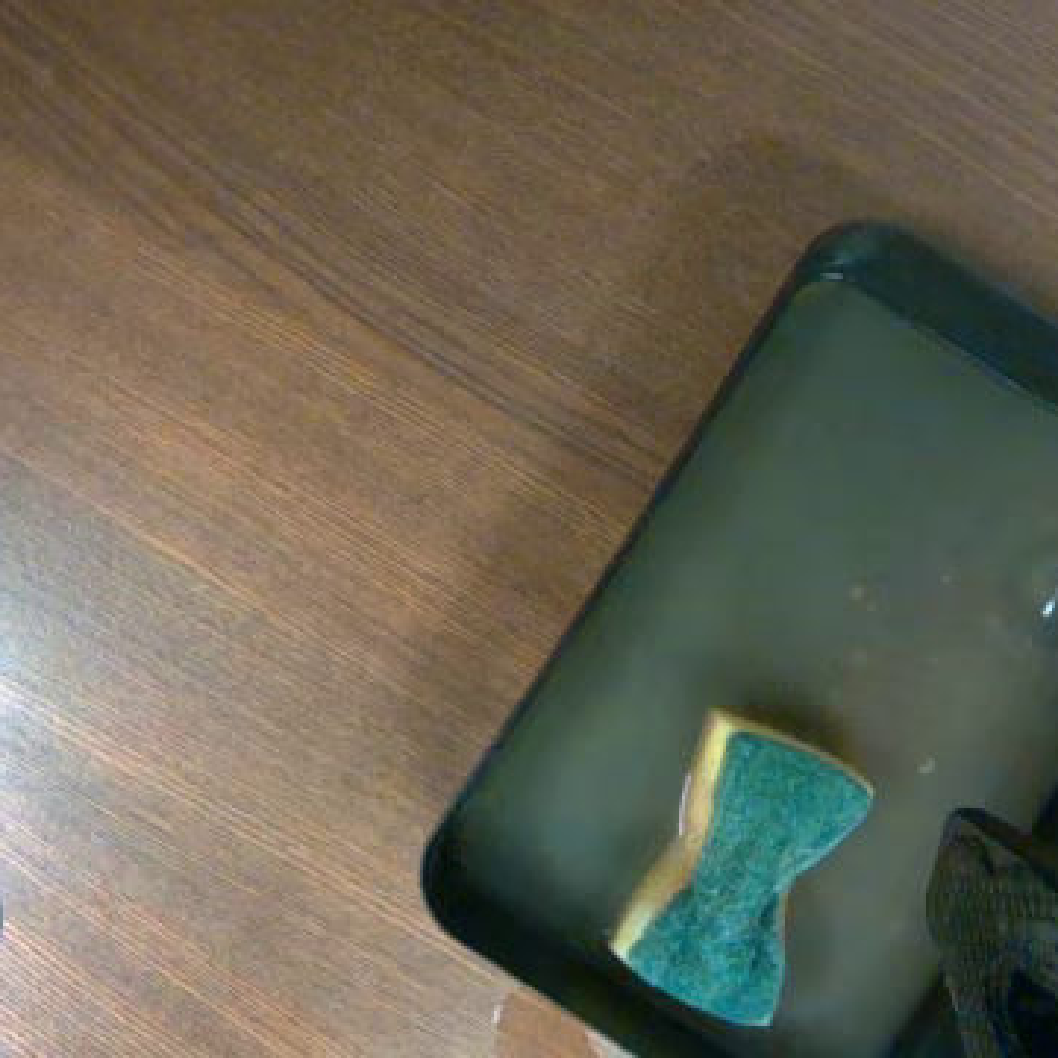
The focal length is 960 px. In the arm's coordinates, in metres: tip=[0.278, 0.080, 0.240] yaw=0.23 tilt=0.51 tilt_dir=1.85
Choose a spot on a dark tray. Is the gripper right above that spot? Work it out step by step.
Dark tray: pixel (909, 559)
Spot straight below the gripper: (488, 665)
Error right in the image ~ 0.150 m
Error up in the image ~ 0.039 m
Image right, in the arm's axes = (cos(yaw), sin(yaw)) = (cos(0.23), sin(0.23)) = (0.974, 0.228)
Image up, in the arm's axes = (-sin(yaw), cos(yaw)) = (-0.228, 0.974)
Move = error right * image right + error up * image up = 0.150 * (0.974, 0.228) + 0.039 * (-0.228, 0.974) = (0.137, 0.072) m
Target = tip + move = (0.278, 0.080) + (0.137, 0.072) = (0.415, 0.152) m
Length of the move = sqrt(0.137**2 + 0.072**2) = 0.155 m
Lined up (within 0.02 m)? 0.155 >= 0.02, so no
